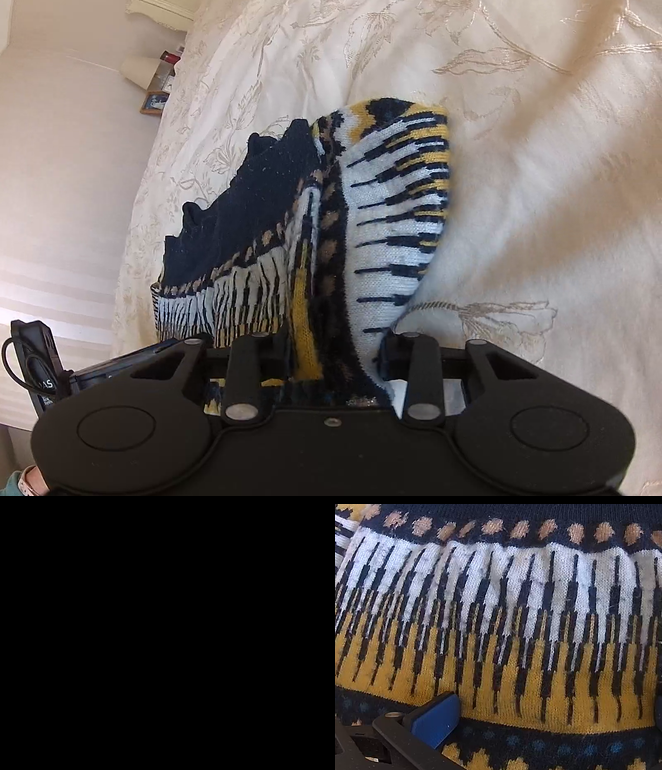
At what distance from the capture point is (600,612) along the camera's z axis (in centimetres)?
12.8

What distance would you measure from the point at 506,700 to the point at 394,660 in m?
0.062

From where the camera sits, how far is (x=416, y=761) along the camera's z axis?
2.94 inches

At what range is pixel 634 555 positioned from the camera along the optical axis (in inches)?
5.13

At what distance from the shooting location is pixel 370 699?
148mm

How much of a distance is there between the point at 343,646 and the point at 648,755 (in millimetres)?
163

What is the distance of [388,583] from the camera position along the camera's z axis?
0.526 ft

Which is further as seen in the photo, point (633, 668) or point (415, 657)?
point (415, 657)

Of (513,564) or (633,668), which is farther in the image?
(513,564)

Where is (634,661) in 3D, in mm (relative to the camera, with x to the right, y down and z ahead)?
(58, 11, 120)

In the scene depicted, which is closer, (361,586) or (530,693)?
(530,693)

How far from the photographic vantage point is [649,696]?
0.116 meters

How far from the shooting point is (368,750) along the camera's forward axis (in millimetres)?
90

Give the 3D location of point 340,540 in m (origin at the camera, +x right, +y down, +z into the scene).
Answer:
(-0.108, -0.061, 0.175)

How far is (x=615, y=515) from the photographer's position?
0.141 metres

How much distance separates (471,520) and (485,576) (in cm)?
3.8

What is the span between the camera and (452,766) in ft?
0.237

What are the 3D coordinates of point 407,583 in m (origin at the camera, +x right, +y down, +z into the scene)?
(-0.050, -0.028, 0.157)

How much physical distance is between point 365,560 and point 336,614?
3.4 centimetres

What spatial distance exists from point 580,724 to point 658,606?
62 millimetres

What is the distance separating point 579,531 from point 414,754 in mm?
124
